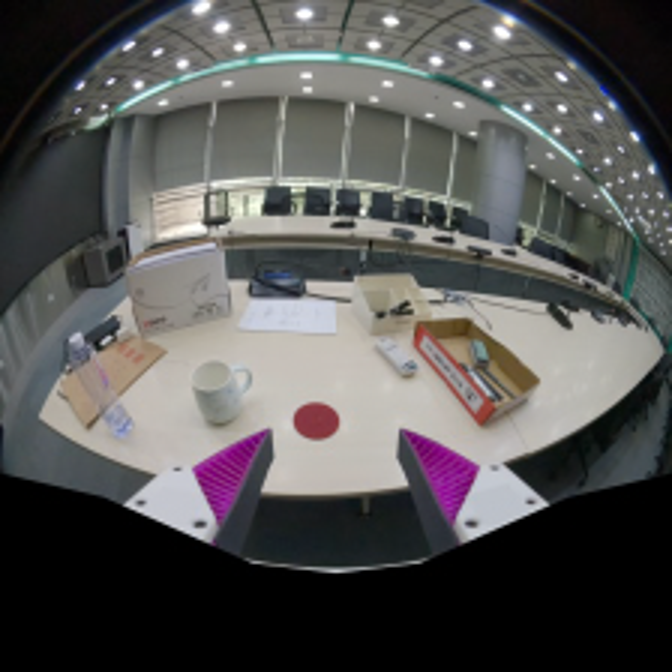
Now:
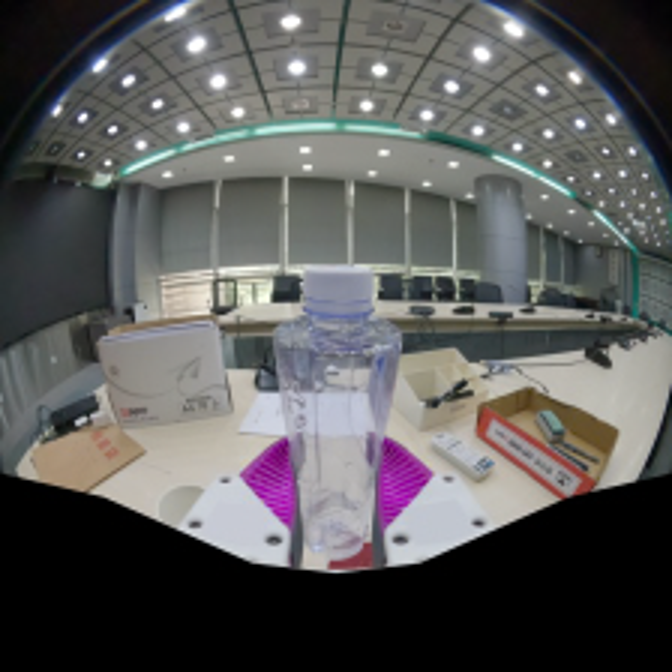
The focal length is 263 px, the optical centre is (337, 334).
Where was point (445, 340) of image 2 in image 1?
[421, 263]
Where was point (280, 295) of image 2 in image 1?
[271, 206]
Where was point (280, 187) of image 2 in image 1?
[278, 105]
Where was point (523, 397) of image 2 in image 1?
[460, 325]
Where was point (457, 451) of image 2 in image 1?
[392, 353]
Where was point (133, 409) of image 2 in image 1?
[154, 320]
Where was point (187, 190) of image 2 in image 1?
[182, 113]
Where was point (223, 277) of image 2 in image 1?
[215, 190]
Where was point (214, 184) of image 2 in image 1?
[210, 105]
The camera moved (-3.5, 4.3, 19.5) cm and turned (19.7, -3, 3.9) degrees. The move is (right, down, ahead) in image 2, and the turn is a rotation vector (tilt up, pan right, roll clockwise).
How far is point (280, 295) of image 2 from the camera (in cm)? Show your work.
In image 1: (271, 206)
Lens distortion: too large to triangulate
Depth ≈ 451.1 cm
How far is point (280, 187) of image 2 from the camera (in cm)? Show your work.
In image 1: (278, 105)
Lens distortion: too large to triangulate
Depth ≈ 458.0 cm
